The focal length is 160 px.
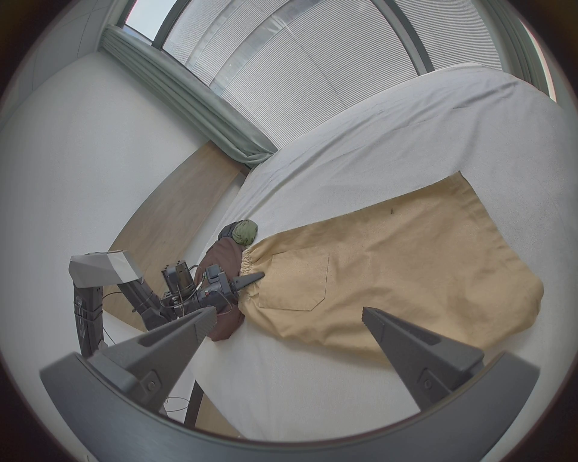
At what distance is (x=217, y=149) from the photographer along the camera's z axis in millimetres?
1203

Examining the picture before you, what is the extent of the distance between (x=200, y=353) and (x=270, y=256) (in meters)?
0.382

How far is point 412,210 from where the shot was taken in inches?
8.23

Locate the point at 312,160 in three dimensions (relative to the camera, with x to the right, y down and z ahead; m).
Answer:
(0.098, -0.288, 0.601)

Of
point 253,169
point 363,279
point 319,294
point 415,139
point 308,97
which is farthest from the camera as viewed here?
point 253,169

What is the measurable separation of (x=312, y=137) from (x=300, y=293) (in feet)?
2.914

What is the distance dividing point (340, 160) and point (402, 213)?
314mm

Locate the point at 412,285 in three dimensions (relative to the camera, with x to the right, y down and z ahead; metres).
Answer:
(0.157, 0.069, 0.160)

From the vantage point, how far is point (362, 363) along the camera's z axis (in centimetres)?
15.1

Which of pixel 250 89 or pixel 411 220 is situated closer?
pixel 411 220

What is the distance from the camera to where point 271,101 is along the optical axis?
0.996 metres

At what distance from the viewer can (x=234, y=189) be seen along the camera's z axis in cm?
132.0

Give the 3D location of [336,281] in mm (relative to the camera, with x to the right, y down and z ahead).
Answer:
(74, 78, 231)

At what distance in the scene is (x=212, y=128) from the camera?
105.1 centimetres

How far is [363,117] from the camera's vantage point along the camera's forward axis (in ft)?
1.861

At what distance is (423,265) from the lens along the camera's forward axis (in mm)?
165

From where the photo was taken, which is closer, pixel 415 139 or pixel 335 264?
pixel 335 264

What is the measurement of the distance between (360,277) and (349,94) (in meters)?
1.238

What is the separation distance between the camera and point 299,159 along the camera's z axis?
0.737m

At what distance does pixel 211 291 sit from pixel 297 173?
530mm

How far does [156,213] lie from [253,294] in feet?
3.014

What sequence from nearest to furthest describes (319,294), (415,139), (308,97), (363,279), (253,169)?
(363,279) → (319,294) → (415,139) → (308,97) → (253,169)

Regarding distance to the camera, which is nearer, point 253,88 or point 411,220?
point 411,220
